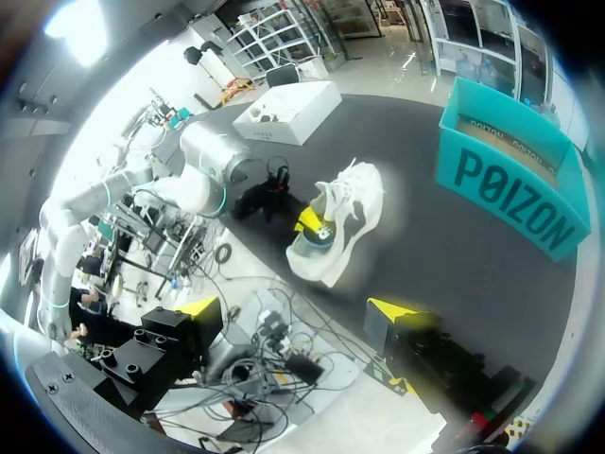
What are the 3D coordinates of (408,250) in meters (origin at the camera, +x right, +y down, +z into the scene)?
(0.219, 0.040, 0.340)

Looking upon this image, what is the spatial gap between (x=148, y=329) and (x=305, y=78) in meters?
3.758

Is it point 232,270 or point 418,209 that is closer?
point 418,209

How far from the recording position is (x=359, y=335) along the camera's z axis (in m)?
0.315

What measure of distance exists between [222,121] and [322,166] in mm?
1035

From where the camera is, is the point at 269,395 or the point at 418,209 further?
the point at 269,395

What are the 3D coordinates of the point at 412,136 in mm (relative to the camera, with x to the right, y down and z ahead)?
(325, -257, 441)

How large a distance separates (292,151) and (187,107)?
15.551 feet

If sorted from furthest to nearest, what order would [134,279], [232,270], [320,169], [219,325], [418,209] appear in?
[134,279], [232,270], [320,169], [418,209], [219,325]

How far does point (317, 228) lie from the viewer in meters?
0.342

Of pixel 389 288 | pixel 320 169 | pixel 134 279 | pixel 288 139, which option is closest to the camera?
pixel 389 288

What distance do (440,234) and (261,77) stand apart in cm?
534.7

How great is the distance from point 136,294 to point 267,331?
244.2 centimetres

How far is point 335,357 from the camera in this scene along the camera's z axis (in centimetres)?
85.4

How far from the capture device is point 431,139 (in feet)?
1.346

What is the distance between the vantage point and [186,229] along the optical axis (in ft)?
6.571

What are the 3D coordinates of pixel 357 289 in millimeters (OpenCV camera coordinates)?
(118, 115, 356)

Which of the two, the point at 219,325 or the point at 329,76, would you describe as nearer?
the point at 219,325

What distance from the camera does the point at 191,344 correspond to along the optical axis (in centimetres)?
7.2

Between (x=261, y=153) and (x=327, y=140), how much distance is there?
26.5cm

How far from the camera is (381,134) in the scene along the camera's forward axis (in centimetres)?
49.3

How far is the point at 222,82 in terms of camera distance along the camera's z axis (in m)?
3.755

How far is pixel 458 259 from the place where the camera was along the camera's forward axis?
28.2 centimetres
